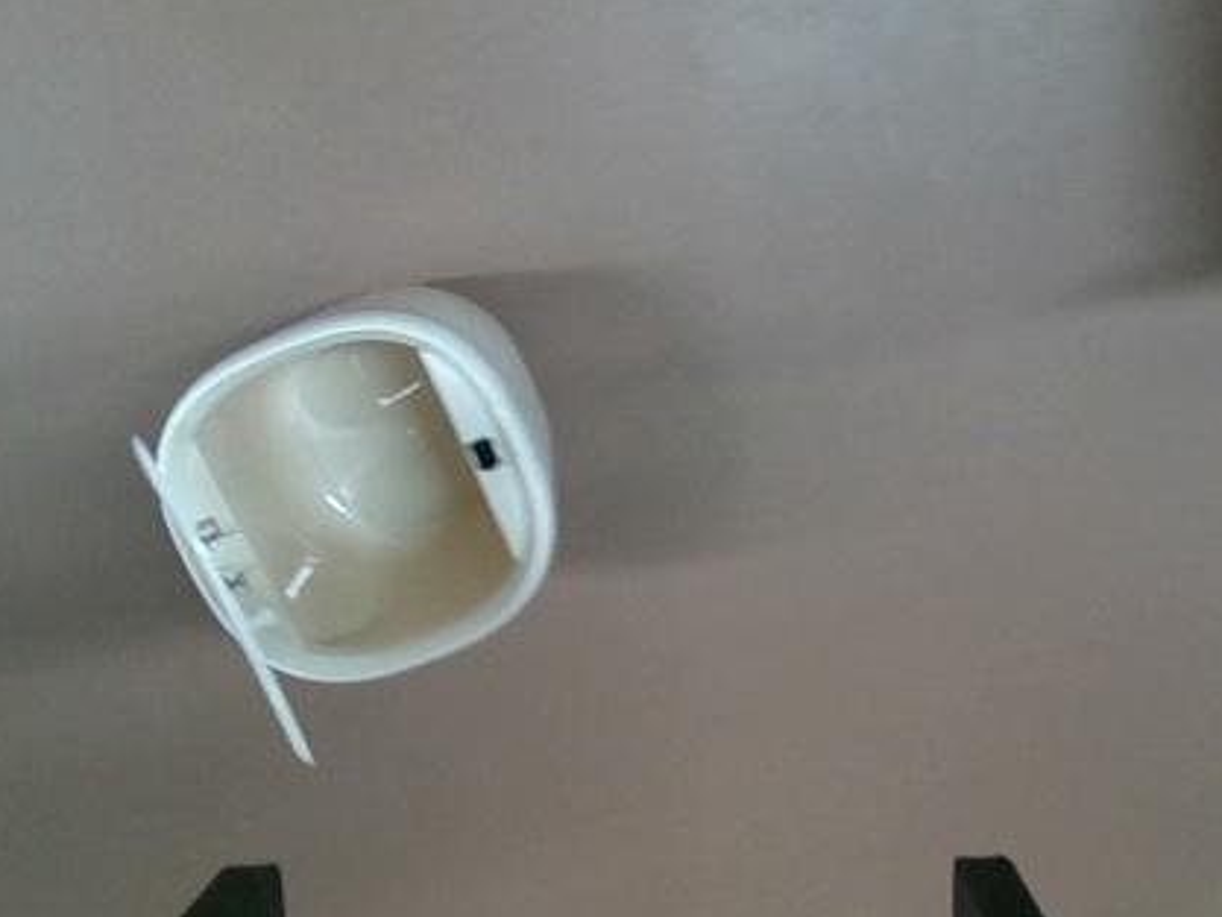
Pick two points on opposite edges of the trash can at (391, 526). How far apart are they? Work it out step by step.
Real size: about 13.1 cm
Edges: (275, 332), (463, 647)
Apparent size = sqrt((463 - 275)^2 + (647 - 332)^2) = 367 px
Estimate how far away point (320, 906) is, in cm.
60.3
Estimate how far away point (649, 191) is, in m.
0.51
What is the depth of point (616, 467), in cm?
54.9
